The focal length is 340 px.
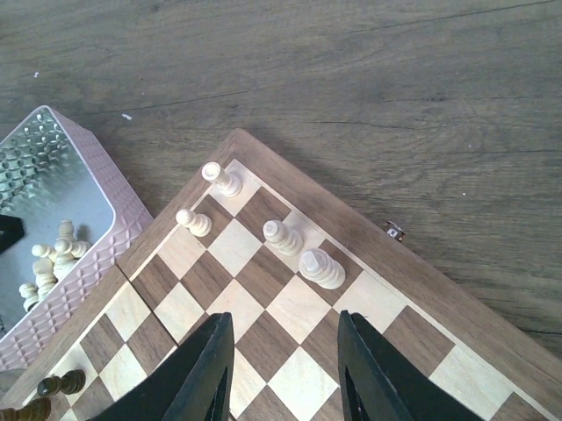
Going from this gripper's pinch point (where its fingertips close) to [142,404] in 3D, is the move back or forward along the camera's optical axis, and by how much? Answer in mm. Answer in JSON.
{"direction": "back", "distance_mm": 43}

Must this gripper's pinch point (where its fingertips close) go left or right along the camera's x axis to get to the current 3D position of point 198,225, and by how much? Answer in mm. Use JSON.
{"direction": "left", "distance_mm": 58}

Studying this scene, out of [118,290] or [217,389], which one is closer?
[217,389]

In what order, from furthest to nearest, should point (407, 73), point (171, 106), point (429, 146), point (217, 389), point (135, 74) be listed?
point (135, 74) → point (171, 106) → point (407, 73) → point (429, 146) → point (217, 389)

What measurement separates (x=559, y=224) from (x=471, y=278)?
0.198ft

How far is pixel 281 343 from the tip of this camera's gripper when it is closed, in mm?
122

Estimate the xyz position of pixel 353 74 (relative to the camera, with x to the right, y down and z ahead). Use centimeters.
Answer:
(6.1, -11.2, 28.0)

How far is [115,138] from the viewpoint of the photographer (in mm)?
346

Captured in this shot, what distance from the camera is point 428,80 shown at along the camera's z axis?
257 millimetres

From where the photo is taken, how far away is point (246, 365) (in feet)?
0.69

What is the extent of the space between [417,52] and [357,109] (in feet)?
0.21

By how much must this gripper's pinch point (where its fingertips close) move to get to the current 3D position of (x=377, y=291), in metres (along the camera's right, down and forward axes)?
(0.056, 0.013, 0.105)

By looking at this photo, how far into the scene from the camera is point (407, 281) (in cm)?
19.6

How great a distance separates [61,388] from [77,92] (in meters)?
0.31

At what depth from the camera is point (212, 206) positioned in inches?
9.98

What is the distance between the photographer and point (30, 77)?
16.89 inches

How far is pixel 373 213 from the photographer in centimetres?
23.9

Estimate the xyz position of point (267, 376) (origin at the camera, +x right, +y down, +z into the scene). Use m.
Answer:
(-0.007, 0.100, 0.204)

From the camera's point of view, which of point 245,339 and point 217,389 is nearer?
point 217,389

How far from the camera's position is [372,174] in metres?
0.25

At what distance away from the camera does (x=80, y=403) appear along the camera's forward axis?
9.40 inches

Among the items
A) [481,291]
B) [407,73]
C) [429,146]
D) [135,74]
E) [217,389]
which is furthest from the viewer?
[135,74]

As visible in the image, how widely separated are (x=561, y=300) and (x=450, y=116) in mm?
134

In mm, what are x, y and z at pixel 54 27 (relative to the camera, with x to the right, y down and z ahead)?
(-298, -242, 448)

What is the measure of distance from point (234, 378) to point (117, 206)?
5.89 inches

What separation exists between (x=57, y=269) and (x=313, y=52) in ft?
0.95

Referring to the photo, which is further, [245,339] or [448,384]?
[245,339]
